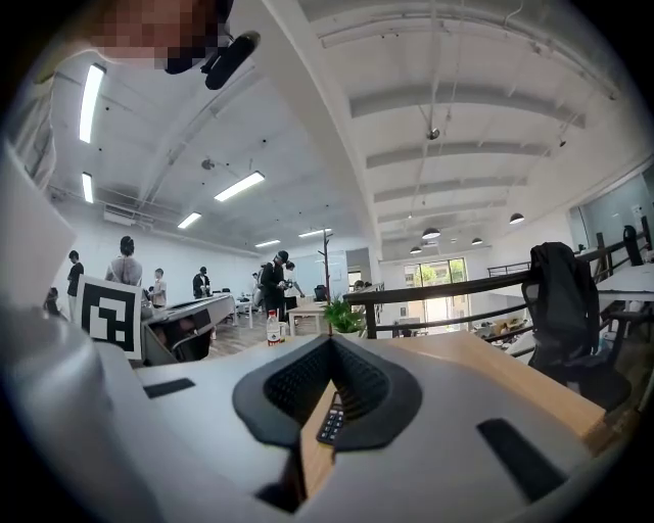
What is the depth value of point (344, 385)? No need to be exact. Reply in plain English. The estimated depth of point (344, 385) from the camera is 8 cm.
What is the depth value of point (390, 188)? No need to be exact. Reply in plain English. The estimated depth of point (390, 188) from the camera is 386 cm.
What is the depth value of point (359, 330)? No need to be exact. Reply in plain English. The estimated depth of point (359, 330) from the camera is 67 cm.
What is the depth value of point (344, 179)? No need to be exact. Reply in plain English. The estimated depth of point (344, 179) from the camera is 156 cm.
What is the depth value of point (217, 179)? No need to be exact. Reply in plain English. The estimated depth of point (217, 179) from the camera is 290 cm.
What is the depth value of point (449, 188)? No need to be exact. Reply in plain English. The estimated depth of point (449, 188) from the camera is 349 cm.
